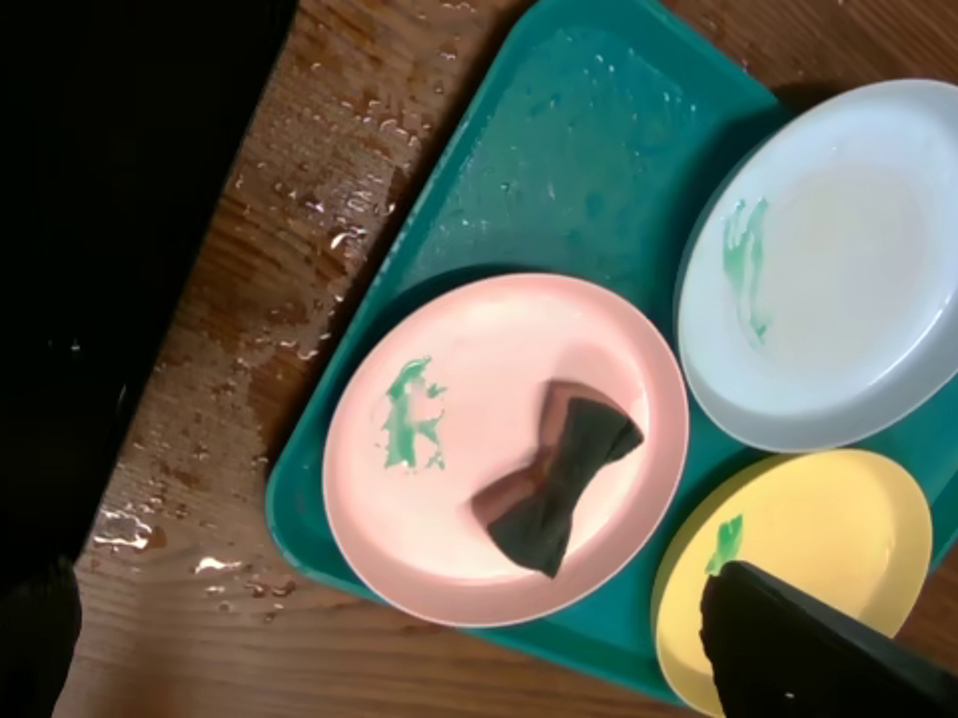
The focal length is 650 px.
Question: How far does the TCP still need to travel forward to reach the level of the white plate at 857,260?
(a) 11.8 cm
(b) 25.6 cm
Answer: b

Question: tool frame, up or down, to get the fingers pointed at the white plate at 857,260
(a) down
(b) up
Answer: a

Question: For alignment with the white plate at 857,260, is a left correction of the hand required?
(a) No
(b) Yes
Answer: a

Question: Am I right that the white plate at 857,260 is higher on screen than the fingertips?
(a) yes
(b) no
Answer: a

